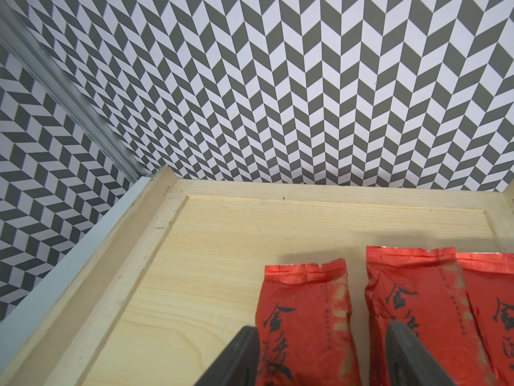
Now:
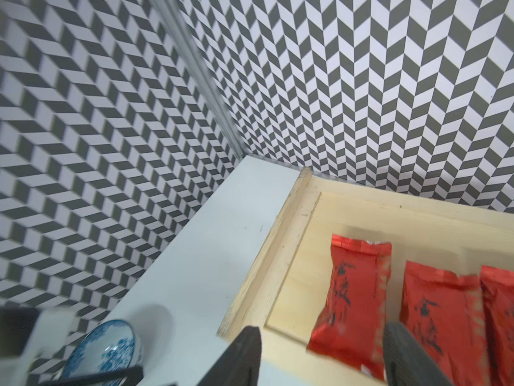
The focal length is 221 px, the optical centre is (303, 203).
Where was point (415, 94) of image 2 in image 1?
[306, 86]
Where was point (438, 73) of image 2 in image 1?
[322, 61]
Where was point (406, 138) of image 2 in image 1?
[310, 136]
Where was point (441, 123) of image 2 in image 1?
[338, 115]
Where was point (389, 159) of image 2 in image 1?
[300, 160]
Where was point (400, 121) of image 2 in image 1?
[300, 117]
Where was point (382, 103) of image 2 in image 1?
[277, 99]
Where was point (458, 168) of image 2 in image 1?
[365, 161]
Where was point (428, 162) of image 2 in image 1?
[337, 158]
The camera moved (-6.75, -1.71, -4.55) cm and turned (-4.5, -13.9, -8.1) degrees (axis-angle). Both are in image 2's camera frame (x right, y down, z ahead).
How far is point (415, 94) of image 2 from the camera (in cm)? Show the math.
In image 1: (306, 86)
Lens distortion: small, but non-square pixels can throw off triangulation
Depth by eye ≈ 33.2 cm
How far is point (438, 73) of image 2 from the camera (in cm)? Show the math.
In image 1: (322, 61)
Lens distortion: small, but non-square pixels can throw off triangulation
Depth by eye ≈ 29.9 cm
